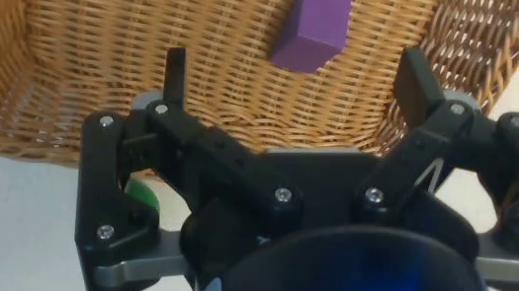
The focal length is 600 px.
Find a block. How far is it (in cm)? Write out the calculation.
Location: (313, 19)
Edges: (289, 13), (345, 39)
Span in the image = √((345 − 289)² + (39 − 13)²) = 62 px
Real span ≈ 3.6 cm
Depth = focal length × real span ÷ span in the image = 600 × 3.6 ÷ 62 = 34.8 cm
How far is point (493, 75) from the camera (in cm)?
34.1
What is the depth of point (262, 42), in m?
0.367
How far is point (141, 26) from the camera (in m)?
0.352
